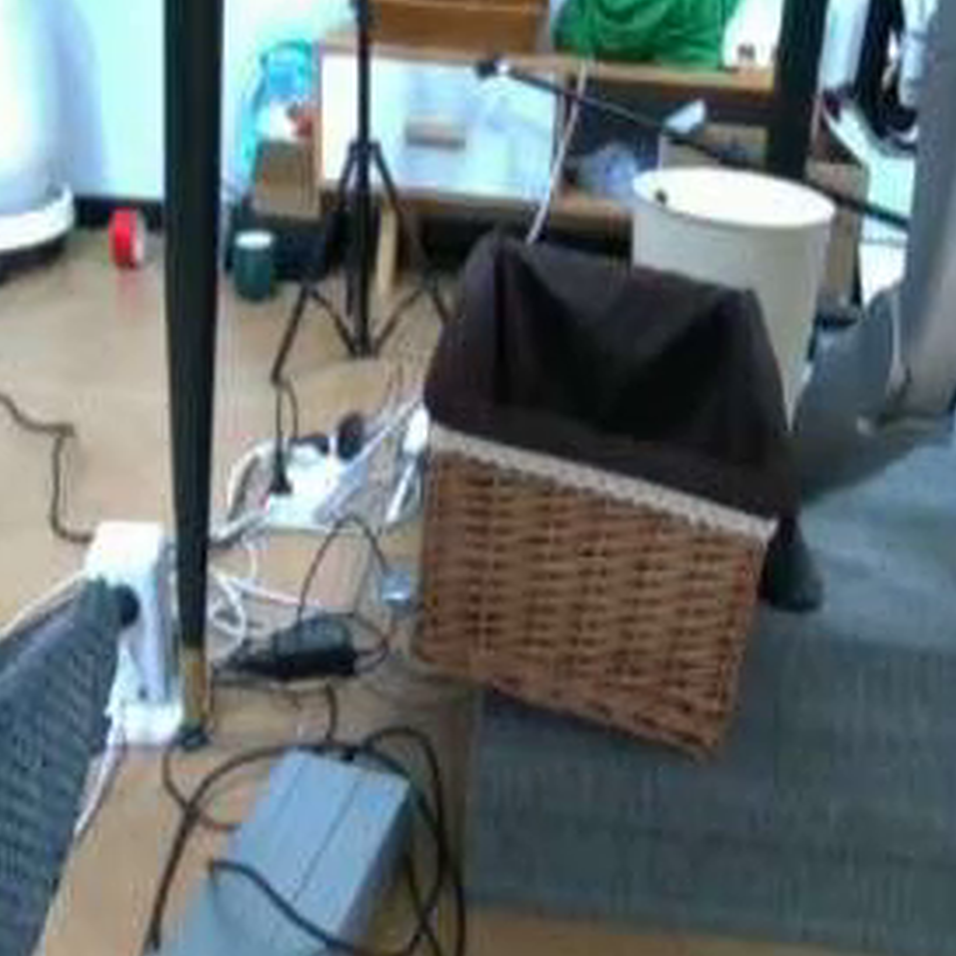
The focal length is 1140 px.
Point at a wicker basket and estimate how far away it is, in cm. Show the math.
Position in the image: (590, 597)
Endpoints: (424, 548), (744, 639)
Size in pixels = √((744 - 424)² + (639 - 548)²) = 333 px
True size ≈ 28.4 cm
Distance = focal length · true size / size in pixels = 1140 · 28.4 / 333 = 97.2 cm
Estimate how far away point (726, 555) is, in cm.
96.0
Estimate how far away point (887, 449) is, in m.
1.07
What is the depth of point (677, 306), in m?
1.28
